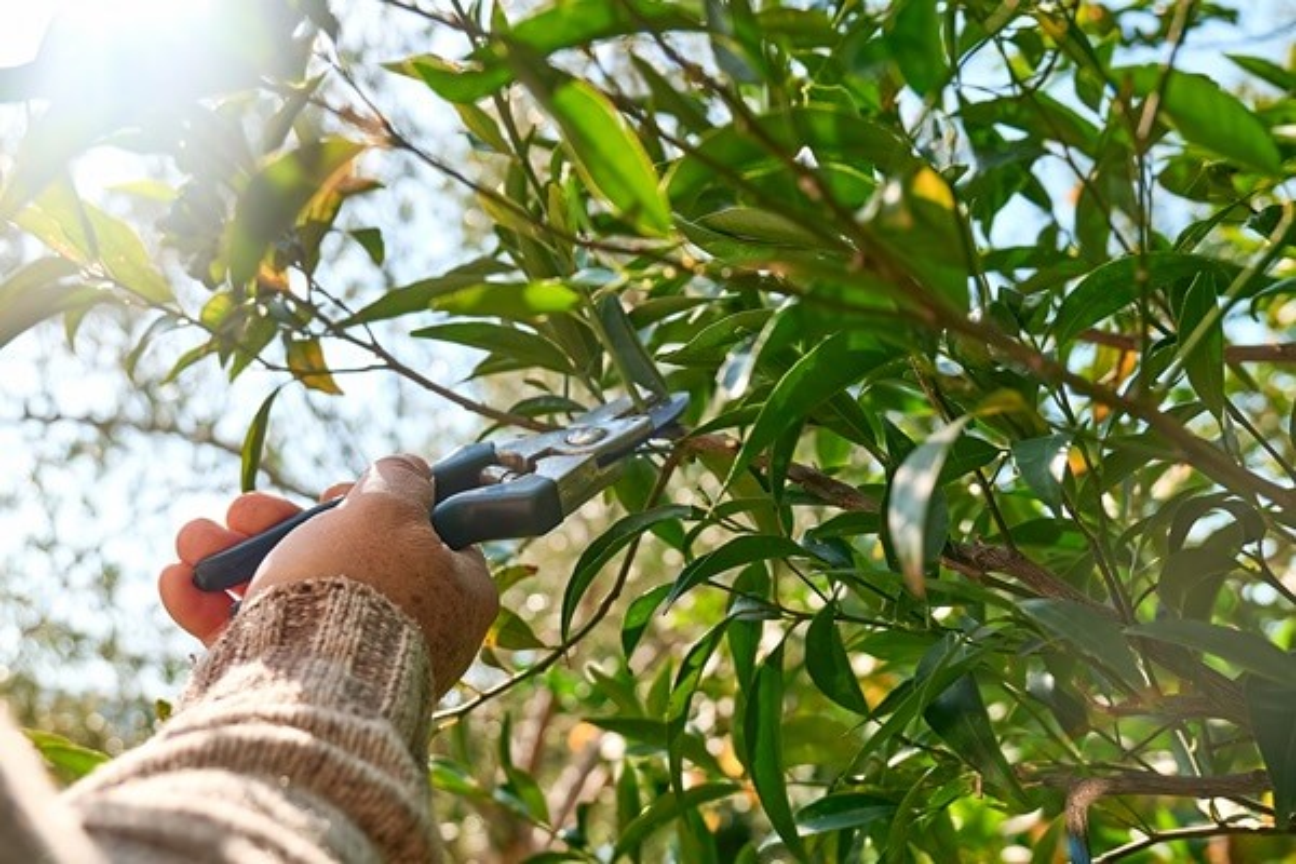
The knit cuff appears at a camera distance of 77 centimetres.
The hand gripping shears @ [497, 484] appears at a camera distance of 93 centimetres.
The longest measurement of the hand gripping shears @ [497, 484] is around 20 centimetres.
